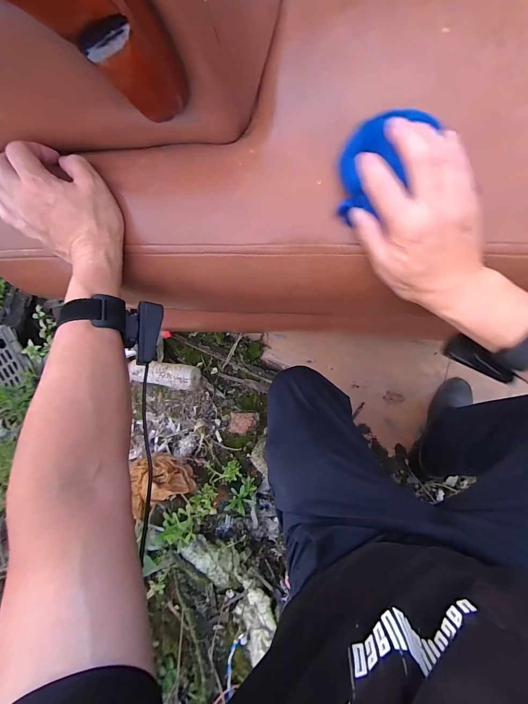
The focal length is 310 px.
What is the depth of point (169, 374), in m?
0.790
